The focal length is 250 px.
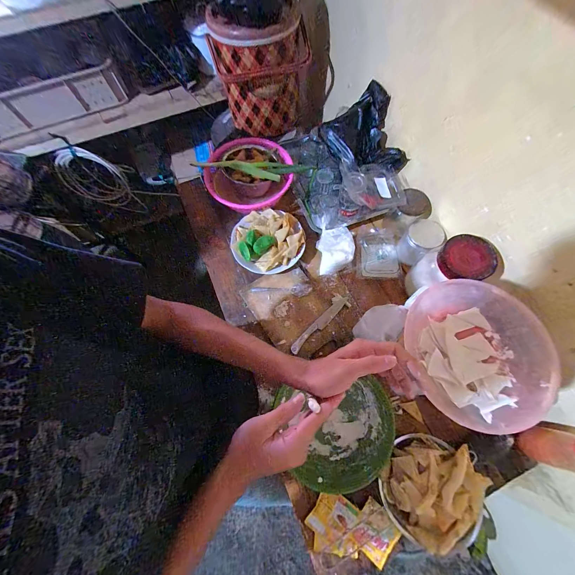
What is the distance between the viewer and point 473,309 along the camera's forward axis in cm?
41.9

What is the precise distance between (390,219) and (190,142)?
107.5cm

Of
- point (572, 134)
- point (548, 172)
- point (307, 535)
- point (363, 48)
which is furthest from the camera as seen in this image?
point (363, 48)

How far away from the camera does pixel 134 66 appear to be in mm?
906

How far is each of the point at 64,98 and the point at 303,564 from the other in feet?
6.720

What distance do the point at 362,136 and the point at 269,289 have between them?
0.519 m

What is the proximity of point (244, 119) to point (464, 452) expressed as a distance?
1095 millimetres

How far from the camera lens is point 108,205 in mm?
1222

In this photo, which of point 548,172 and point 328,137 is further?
point 328,137

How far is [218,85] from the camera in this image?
1.056m

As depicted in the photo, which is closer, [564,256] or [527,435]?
[564,256]

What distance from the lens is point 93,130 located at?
3.280ft

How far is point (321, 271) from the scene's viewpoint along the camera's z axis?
0.692 metres

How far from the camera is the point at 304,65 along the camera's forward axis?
822 millimetres

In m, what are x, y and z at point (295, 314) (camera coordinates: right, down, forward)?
(0.020, 0.071, 0.658)

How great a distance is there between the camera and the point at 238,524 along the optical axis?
1102 millimetres

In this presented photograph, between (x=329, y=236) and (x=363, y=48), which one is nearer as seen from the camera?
(x=329, y=236)

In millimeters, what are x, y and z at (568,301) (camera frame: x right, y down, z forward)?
(488, 23, 436)

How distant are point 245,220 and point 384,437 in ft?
2.051

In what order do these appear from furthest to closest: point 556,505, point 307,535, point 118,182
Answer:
point 118,182 > point 556,505 > point 307,535

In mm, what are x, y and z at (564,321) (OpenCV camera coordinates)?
(498, 61, 451)

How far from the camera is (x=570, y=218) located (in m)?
0.393

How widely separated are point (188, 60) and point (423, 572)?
7.479ft
